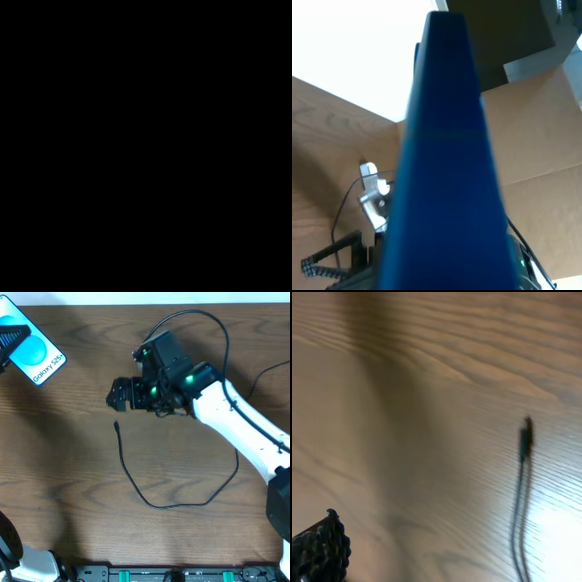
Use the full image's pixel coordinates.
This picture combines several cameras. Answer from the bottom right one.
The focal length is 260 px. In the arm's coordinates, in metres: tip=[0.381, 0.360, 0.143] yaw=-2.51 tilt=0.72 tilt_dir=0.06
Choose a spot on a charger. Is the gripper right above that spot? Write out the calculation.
Charger: pixel (525, 443)
Going straight down, the gripper lands at: (572, 470)
Gap right in the image ≈ -0.041 m
Gap up in the image ≈ 0.019 m
Image right, in the arm's axes = (cos(yaw), sin(yaw)) = (cos(-2.51), sin(-2.51)) = (-0.807, -0.590)
Image up, in the arm's axes = (-sin(yaw), cos(yaw)) = (0.590, -0.807)
Move = gap right × image right + gap up × image up = -0.041 × (-0.807, -0.590) + 0.019 × (0.590, -0.807) = (0.044, 0.009) m
Goal = tip + move = (0.381, 0.360) + (0.044, 0.009) = (0.425, 0.369) m
Distance to move = √(0.044² + 0.009²) = 0.045 m
Lined up (within 0.02 m)? 0.045 ≥ 0.02, so no
